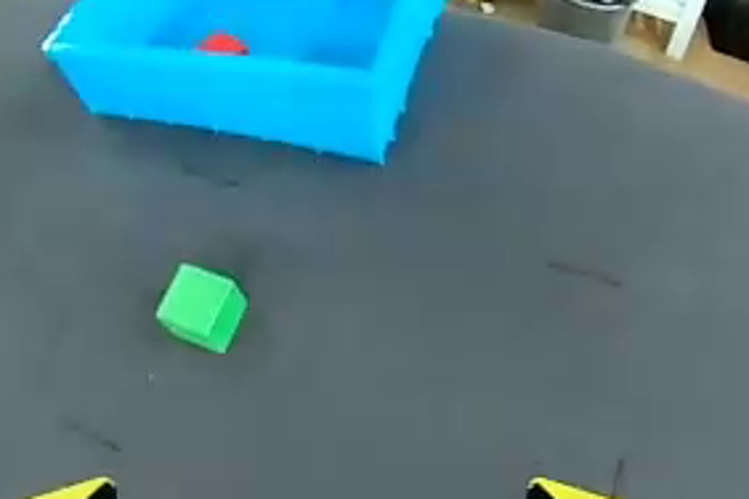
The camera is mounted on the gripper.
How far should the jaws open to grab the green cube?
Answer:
3.9 cm
